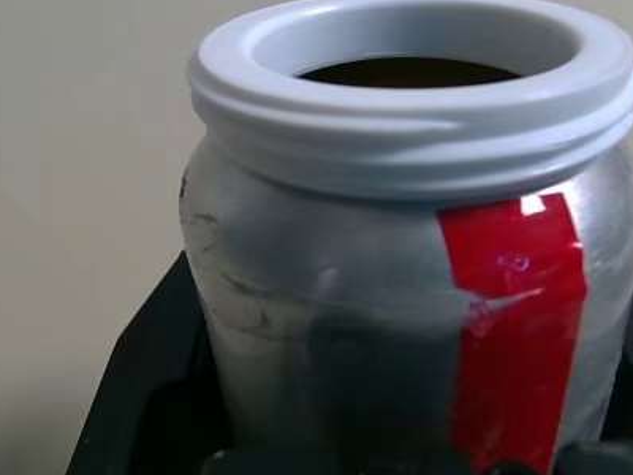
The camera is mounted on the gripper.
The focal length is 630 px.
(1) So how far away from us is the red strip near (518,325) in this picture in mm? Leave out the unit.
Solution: 65
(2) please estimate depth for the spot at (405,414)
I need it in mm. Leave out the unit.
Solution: 70
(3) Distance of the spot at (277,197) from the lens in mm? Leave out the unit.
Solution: 67
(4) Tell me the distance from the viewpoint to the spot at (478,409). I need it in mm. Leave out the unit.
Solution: 70
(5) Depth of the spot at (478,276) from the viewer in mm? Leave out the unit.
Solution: 63
